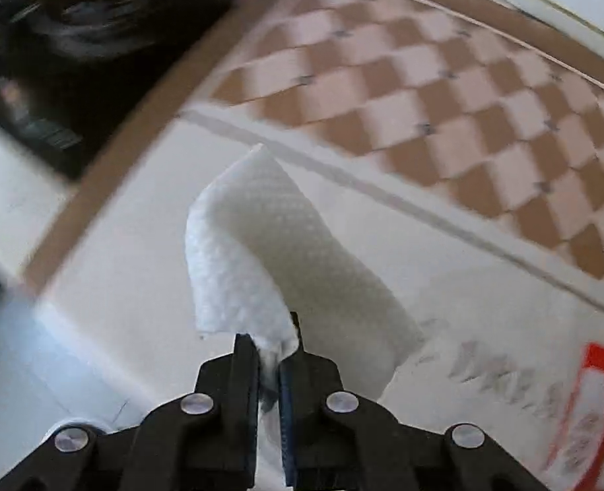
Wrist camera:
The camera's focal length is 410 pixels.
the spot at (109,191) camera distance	11.5 in
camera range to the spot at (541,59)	15.0 in
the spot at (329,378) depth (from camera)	3.7 in
